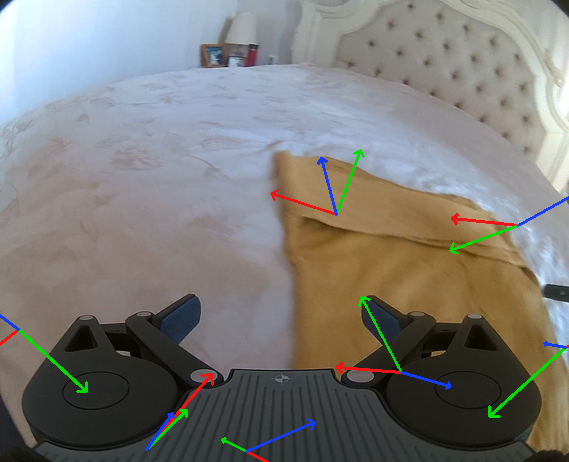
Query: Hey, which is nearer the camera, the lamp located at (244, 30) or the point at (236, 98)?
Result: Of the lamp located at (244, 30) and the point at (236, 98), the shallower in depth is the point at (236, 98).
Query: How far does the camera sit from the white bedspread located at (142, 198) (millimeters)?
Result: In camera coordinates, the white bedspread located at (142, 198) has a depth of 238 mm.
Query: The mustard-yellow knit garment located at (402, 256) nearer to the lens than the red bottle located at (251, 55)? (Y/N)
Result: Y
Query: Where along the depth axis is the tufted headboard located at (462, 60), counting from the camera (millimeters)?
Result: The tufted headboard located at (462, 60) has a depth from the camera of 859 mm.
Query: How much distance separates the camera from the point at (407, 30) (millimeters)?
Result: The z-distance from the camera to the point at (407, 30) is 917 mm.
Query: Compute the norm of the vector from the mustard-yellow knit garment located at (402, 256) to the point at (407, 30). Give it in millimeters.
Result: Going straight from the mustard-yellow knit garment located at (402, 256) to the point at (407, 30) covers 1359 mm.
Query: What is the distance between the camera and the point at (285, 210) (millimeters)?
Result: The point at (285, 210) lies at roughly 266 mm from the camera.
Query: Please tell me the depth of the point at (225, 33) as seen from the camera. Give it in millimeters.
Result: The point at (225, 33) has a depth from the camera of 1315 mm.
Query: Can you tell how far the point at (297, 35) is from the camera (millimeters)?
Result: The point at (297, 35) has a depth from the camera of 1199 mm.
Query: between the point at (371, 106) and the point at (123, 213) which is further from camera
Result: Between the point at (371, 106) and the point at (123, 213), the one lying at greater depth is the point at (371, 106).
